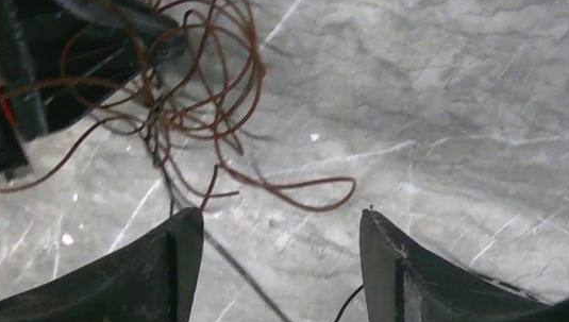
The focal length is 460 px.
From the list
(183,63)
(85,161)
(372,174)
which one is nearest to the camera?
(372,174)

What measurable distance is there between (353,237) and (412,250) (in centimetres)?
12.8

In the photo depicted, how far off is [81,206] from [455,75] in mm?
222

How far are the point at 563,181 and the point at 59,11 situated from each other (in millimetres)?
206

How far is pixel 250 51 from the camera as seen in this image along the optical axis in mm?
228

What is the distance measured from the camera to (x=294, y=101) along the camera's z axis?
0.23m

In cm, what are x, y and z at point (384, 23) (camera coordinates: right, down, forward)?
(4.5, -6.2, 20.6)

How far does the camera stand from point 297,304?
0.24m

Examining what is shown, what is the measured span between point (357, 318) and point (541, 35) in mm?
156

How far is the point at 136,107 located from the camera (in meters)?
0.26

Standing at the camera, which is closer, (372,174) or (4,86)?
(4,86)

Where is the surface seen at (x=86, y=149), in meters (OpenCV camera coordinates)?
(-0.115, -0.007, 0.271)

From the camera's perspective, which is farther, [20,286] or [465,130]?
[20,286]

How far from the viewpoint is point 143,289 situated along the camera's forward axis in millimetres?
93

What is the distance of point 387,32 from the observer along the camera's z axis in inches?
8.11

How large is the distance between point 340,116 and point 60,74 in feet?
0.39

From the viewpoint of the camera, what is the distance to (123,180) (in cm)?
26.6

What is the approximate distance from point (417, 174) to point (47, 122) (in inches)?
6.26

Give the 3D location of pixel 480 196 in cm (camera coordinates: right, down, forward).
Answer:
(8.8, 1.6, 20.5)

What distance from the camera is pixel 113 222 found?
0.899 feet

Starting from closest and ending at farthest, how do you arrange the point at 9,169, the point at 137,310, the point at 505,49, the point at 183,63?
1. the point at 137,310
2. the point at 9,169
3. the point at 505,49
4. the point at 183,63

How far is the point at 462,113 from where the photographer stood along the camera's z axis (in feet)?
0.66

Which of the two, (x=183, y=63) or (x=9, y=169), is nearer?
(x=9, y=169)
